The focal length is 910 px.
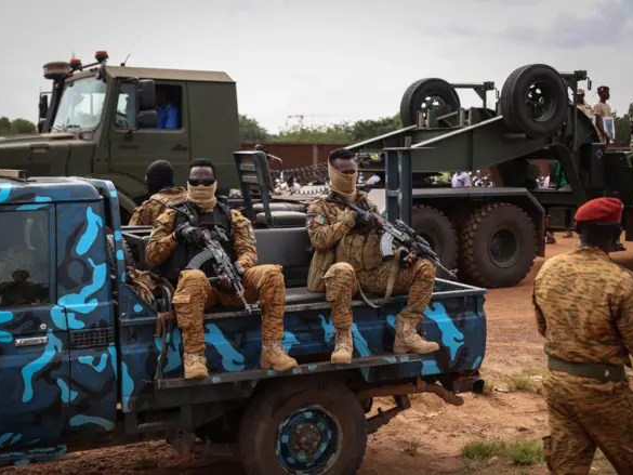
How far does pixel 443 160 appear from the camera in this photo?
11.8m

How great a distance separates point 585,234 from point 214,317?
1.89 m

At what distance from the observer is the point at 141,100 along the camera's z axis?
32.4 feet

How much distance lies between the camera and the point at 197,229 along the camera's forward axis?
4982 mm

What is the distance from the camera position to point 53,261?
4484 millimetres

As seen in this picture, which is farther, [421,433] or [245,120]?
[245,120]

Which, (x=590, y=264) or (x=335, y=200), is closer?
(x=590, y=264)

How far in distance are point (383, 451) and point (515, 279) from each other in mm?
6703

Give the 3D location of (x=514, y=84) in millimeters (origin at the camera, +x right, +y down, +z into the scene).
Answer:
(2530, -1950, 11706)

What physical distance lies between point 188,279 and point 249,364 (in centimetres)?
58

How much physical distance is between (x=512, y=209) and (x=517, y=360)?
4.19m

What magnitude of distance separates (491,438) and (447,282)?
1.16 meters

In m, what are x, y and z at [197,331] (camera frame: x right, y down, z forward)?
(-0.60, 0.48, 4.60)

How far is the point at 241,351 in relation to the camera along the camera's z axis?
15.8ft

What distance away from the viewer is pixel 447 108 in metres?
13.7

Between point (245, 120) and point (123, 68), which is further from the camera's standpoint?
point (245, 120)

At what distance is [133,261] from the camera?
5.45 m

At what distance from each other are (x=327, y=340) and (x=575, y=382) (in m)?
1.45

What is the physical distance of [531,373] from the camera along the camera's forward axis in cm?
764

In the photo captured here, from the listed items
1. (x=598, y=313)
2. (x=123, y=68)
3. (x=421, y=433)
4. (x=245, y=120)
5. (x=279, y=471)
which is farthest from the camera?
(x=245, y=120)

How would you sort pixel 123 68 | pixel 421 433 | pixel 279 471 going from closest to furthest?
pixel 279 471 → pixel 421 433 → pixel 123 68

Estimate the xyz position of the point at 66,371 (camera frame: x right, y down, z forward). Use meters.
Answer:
(-1.22, 0.66, 4.44)

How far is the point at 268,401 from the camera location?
4.89m
